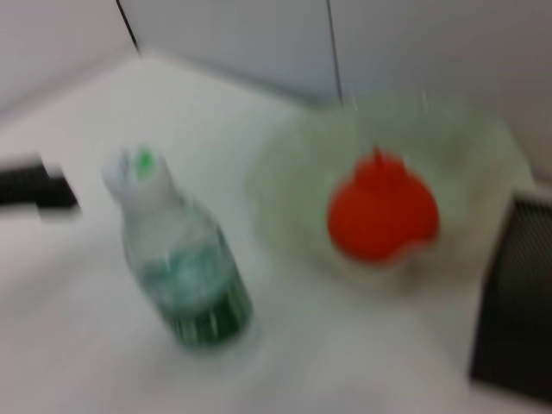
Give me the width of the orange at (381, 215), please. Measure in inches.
3.2 in.
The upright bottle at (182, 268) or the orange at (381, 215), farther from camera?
The orange.
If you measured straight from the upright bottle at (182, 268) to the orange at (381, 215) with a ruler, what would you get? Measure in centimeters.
15.8 cm.
